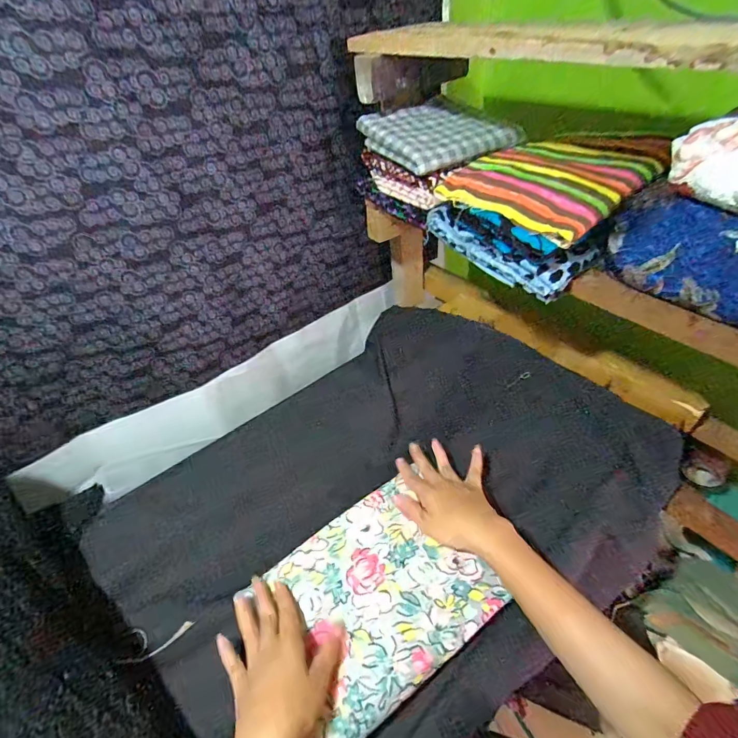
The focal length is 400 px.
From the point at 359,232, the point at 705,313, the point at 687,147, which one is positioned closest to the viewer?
the point at 687,147

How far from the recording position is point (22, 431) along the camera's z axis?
0.618 m

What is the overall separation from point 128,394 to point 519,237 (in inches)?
25.78

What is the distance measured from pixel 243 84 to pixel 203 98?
63mm

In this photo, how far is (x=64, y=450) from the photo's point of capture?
73.3 cm

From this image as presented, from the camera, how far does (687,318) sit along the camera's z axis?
0.406m

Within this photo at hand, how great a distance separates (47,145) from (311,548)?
0.561 meters

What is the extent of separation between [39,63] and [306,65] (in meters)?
0.331

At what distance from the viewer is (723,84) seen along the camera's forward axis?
1.641 ft

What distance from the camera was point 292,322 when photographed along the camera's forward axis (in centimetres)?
82.5

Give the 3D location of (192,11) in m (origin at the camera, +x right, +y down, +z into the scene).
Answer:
(-0.215, -0.437, 0.492)

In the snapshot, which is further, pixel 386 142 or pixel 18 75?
pixel 386 142

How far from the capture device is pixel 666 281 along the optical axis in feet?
1.334

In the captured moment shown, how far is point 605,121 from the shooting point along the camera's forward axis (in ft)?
2.255

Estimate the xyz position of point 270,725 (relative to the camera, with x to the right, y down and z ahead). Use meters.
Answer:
(-0.075, 0.272, 0.307)

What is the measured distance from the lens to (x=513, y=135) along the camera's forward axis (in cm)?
57.8

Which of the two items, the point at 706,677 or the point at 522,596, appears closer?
the point at 522,596

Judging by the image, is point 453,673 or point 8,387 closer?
point 453,673

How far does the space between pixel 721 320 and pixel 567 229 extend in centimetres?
16.9

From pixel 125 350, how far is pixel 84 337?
0.186 feet

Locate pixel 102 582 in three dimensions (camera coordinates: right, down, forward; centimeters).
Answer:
(-31.4, 25.2, 47.5)

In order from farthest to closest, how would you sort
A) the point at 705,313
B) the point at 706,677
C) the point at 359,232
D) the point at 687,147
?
the point at 359,232, the point at 706,677, the point at 705,313, the point at 687,147

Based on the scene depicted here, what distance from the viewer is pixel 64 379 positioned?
0.625 meters
